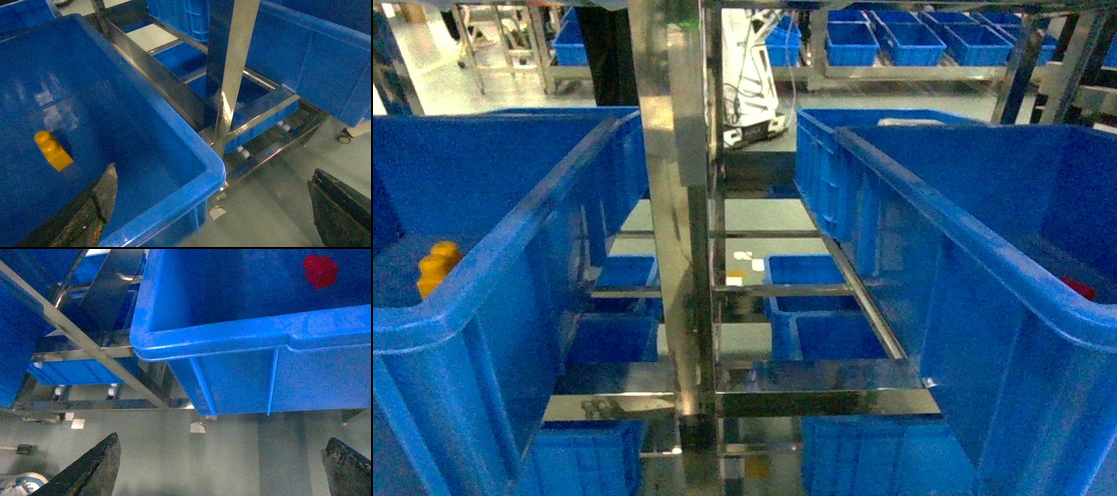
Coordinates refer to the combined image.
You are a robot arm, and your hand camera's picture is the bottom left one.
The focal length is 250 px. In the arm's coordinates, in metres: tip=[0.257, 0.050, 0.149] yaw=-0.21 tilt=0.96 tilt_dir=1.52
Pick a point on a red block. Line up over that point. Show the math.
Red block: pixel (319, 269)
Going straight down, the gripper lands at: (256, 490)
Offset right in the image ≈ 0.131 m
Offset up in the image ≈ 0.310 m
Image right, in the arm's axes = (cos(yaw), sin(yaw)) = (cos(-0.21), sin(-0.21)) = (0.978, -0.208)
Image up, in the arm's axes = (-sin(yaw), cos(yaw)) = (0.208, 0.978)
Move = offset right × image right + offset up × image up = 0.131 × (0.978, -0.208) + 0.310 × (0.208, 0.978) = (0.193, 0.276) m
Target = tip + move = (0.257, 0.050) + (0.193, 0.276) = (0.450, 0.326) m
Length of the move = √(0.193² + 0.276²) = 0.337 m
Lined up already (within 0.02 m)? 0.337 ≥ 0.02, so no
